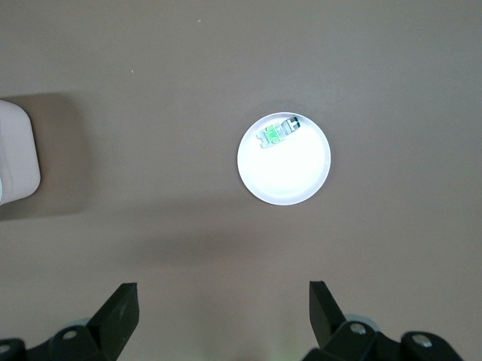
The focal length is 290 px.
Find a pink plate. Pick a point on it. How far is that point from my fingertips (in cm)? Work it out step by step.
Where the fingertips would meet: at (223, 287), depth ≈ 16.4 cm
Pink plate: at (290, 181), depth ≈ 59.7 cm
Forward = object depth − fingertip depth = 59.7 − 16.4 = 43.3 cm
Right of the fingertips ≈ 10.8 cm
Down from the fingertips ≈ -6.0 cm
Distance = √(forward² + right² + down²) = √(43.3² + 10.8² + (-6.0)²) = 45.0 cm
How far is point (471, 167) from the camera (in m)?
0.581
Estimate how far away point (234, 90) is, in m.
0.581
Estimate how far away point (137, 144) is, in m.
0.603
